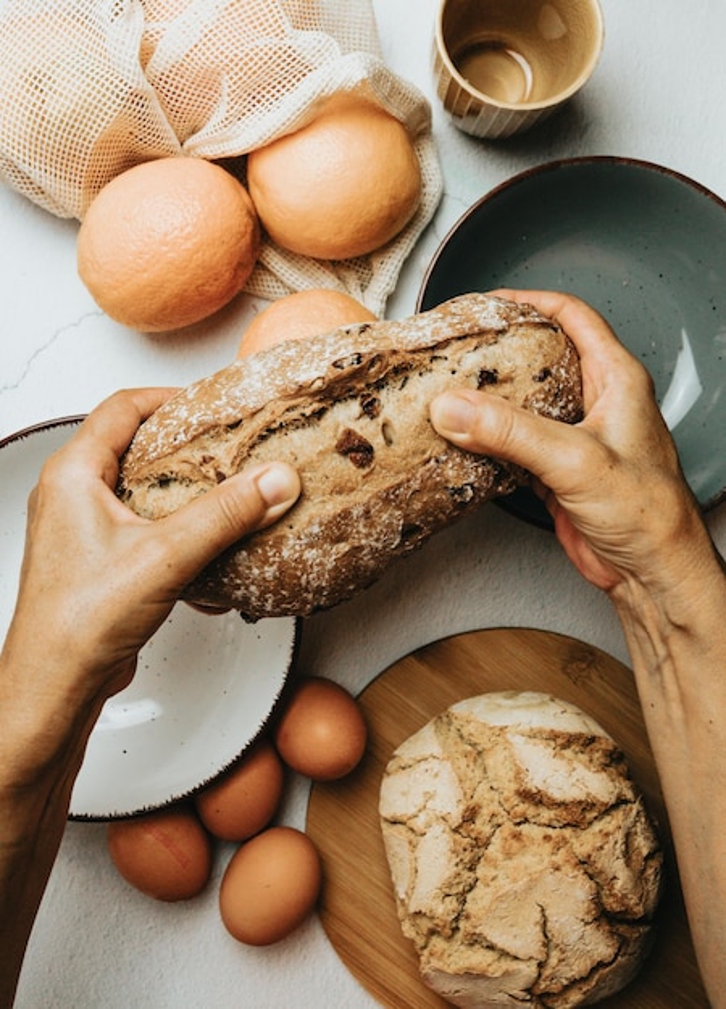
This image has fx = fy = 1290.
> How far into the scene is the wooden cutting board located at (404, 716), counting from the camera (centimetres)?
61 cm
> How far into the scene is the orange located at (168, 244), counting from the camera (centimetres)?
56 cm
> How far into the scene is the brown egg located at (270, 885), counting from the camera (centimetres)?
58 cm
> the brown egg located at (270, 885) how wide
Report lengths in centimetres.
4 cm
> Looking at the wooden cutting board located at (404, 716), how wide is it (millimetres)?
190 mm
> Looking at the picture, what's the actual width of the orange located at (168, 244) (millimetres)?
81 mm
